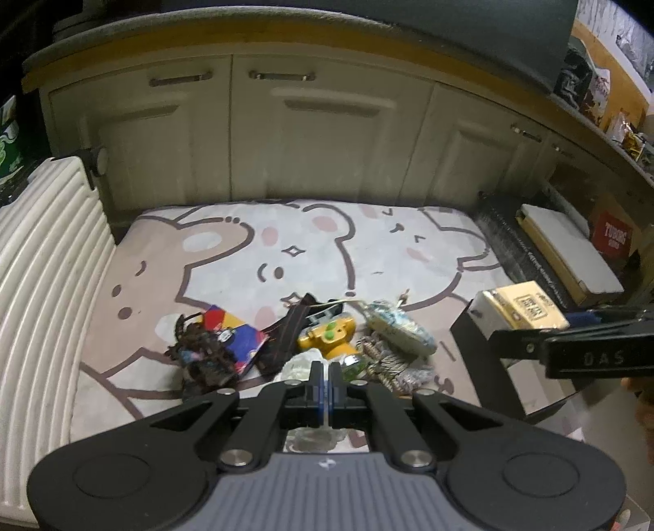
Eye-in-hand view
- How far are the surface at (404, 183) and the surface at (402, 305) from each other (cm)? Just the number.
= 30
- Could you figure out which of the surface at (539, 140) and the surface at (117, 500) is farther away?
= surface at (539, 140)
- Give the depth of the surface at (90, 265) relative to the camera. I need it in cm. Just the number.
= 36
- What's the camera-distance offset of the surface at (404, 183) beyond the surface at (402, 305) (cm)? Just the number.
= 15
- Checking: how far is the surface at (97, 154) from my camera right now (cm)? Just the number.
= 33
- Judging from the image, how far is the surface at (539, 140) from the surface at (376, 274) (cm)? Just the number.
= 54
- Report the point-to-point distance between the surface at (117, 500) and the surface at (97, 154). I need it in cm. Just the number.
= 51
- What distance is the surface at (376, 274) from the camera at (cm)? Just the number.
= 47
